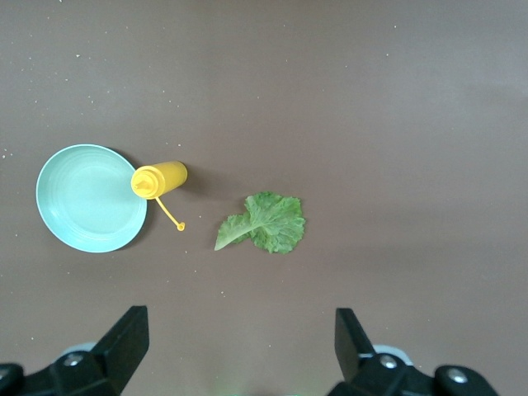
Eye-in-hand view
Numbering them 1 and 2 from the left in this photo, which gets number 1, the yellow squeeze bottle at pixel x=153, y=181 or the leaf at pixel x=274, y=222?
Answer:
the yellow squeeze bottle
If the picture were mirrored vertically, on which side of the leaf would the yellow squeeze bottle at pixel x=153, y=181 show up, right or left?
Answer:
left
